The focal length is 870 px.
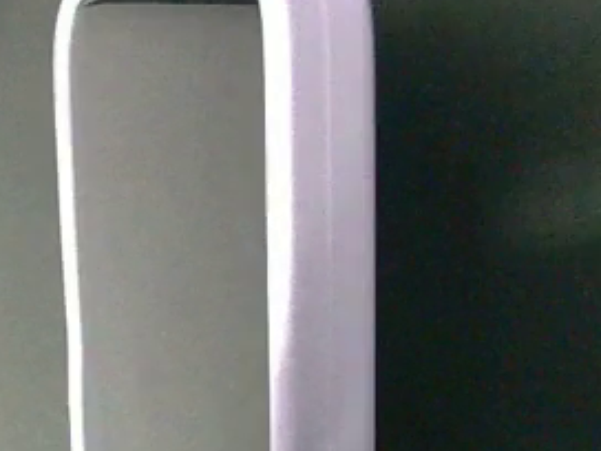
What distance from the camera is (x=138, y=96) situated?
130mm

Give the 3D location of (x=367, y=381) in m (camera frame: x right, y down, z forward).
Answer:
(0.006, 0.014, 0.081)

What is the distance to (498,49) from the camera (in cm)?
9.8

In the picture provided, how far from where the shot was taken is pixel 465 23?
10.1 cm

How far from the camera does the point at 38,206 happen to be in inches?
6.85

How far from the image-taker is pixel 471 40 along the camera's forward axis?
0.329 feet

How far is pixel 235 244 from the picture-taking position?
0.418ft

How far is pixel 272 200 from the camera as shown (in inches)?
3.03

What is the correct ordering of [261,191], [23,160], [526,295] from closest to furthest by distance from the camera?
[526,295], [261,191], [23,160]

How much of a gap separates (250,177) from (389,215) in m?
0.023

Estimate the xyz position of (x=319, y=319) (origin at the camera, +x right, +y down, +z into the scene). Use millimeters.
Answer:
(2, 8, 77)

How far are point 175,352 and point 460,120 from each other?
0.198 ft

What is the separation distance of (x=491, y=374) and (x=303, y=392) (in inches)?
1.33

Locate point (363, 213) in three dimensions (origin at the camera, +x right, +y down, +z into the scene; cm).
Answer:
(0.6, -0.1, 7.9)

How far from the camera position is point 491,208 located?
101mm

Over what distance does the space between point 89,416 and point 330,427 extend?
7.4cm

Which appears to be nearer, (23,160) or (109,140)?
(109,140)

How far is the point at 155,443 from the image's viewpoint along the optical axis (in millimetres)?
140

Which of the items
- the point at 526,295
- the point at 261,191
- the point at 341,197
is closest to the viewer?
the point at 341,197

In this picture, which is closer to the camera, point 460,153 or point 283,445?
point 283,445

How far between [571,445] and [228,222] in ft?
0.185

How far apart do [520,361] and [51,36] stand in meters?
0.110

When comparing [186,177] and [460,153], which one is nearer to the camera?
[460,153]
